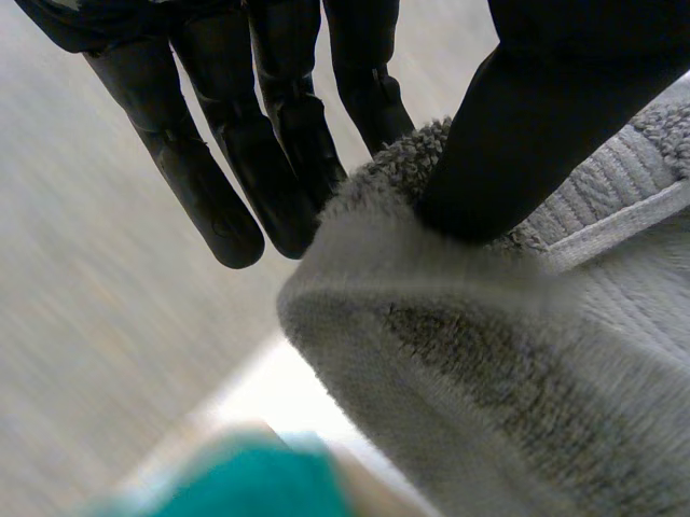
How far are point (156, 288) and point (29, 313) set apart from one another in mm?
127

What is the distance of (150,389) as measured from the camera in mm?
510

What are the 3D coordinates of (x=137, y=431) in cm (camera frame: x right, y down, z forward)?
(-25.2, 20.5, 50.8)

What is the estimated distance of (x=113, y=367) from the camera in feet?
1.606

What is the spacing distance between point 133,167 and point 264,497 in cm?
37.9

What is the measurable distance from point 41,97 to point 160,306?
9.83 inches

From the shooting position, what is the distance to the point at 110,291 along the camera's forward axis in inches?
18.82

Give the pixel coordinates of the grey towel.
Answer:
(518, 377)

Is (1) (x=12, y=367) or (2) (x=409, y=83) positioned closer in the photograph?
(1) (x=12, y=367)

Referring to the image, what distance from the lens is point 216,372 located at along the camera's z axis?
54.8 centimetres

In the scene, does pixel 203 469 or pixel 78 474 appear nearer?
pixel 203 469

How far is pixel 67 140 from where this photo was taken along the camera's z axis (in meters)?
0.439

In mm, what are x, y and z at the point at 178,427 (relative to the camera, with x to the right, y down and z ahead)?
(-210, 207, 527)

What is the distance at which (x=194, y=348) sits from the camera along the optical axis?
1.746 feet

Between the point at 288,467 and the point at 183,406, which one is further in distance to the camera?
the point at 183,406

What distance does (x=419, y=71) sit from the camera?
64.1 cm

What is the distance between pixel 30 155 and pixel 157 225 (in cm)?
13.8

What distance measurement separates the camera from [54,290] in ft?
1.485
